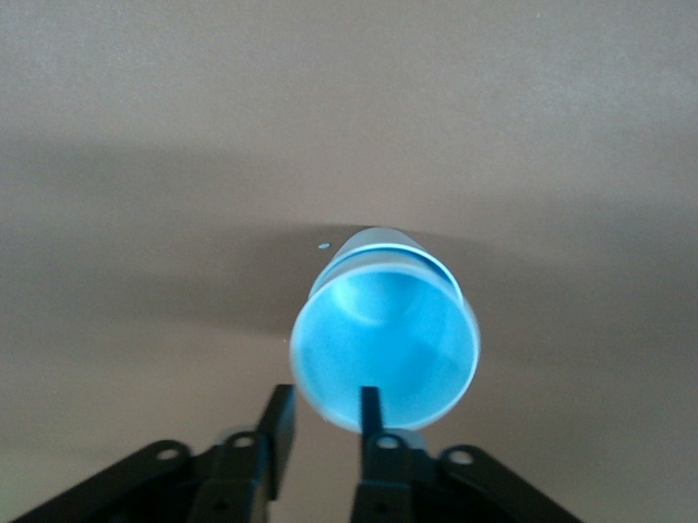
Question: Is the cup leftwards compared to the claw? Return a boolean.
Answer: False

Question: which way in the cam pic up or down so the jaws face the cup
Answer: Up

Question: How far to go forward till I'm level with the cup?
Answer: 0.116m

